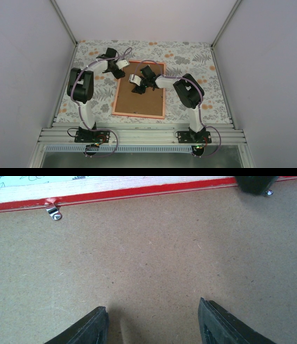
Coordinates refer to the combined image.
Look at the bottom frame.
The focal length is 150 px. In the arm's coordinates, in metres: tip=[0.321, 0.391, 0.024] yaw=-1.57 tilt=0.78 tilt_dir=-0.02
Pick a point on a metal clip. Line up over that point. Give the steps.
Metal clip: at (53, 211)
Where the gripper would land: (152, 314)
Gap right in the picture ≈ -0.082 m
Gap up in the picture ≈ 0.080 m
Picture right, in the arm's axes = (cos(yaw), sin(yaw)) = (cos(-1.57), sin(-1.57)) = (0.001, -1.000)
Picture up, in the arm's axes = (-sin(yaw), cos(yaw)) = (1.000, 0.001)
Move = gap right × picture right + gap up × picture up = -0.082 × (0.001, -1.000) + 0.080 × (1.000, 0.001) = (0.080, 0.082) m
New position = tip + move = (0.321, 0.391) + (0.080, 0.082) = (0.401, 0.473) m
Length of the move = √(0.080² + 0.082²) = 0.115 m
Lined up before the move (within 0.02 m)? 0.115 ≥ 0.02, so no
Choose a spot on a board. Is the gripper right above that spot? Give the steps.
Board: at (105, 185)
Where the gripper would land: (152, 314)
Gap right in the picture ≈ -0.040 m
Gap up in the picture ≈ 0.104 m
Picture right, in the arm's axes = (cos(yaw), sin(yaw)) = (cos(-1.57), sin(-1.57)) = (0.001, -1.000)
Picture up, in the arm's axes = (-sin(yaw), cos(yaw)) = (1.000, 0.001)
Move = gap right × picture right + gap up × picture up = -0.040 × (0.001, -1.000) + 0.104 × (1.000, 0.001) = (0.104, 0.040) m
New position = tip + move = (0.321, 0.391) + (0.104, 0.040) = (0.425, 0.431) m
Length of the move = √(0.104² + 0.040²) = 0.111 m
Lined up (within 0.02 m)? 0.111 ≥ 0.02, so no
